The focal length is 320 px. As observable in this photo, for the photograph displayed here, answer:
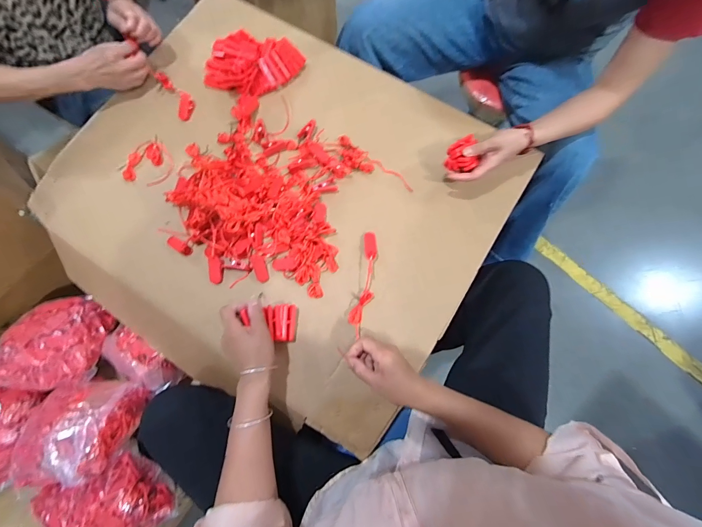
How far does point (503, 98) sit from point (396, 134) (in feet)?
1.215

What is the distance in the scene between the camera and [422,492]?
0.320 m

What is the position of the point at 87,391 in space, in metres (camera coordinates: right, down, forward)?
(-0.493, 0.239, 0.608)

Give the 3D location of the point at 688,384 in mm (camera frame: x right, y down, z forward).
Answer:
(980, 351, 944)

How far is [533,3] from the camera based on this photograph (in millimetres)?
645

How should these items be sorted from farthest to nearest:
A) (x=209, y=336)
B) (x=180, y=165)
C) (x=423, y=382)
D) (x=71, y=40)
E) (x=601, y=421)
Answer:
(x=601, y=421) → (x=71, y=40) → (x=180, y=165) → (x=209, y=336) → (x=423, y=382)

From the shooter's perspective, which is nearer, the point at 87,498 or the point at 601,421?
the point at 87,498

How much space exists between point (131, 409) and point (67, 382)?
5.31 inches

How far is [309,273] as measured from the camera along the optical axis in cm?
56.8

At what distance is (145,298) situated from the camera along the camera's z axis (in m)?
0.579

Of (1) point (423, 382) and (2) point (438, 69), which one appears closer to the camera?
(1) point (423, 382)

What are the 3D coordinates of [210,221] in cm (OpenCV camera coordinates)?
(-24.7, -7.4, 57.2)

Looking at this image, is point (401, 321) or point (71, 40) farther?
point (71, 40)

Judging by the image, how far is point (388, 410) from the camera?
1.725ft

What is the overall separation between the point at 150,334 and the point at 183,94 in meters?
0.482

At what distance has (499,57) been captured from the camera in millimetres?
773

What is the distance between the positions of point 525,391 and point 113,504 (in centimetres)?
73.6

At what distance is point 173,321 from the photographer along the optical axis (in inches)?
22.46

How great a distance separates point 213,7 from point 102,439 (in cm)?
92.3

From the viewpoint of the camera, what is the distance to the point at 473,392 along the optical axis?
58.0 centimetres

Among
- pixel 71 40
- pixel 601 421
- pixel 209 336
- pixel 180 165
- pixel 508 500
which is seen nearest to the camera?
pixel 508 500

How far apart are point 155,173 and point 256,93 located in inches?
10.04

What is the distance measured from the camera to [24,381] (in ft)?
2.047
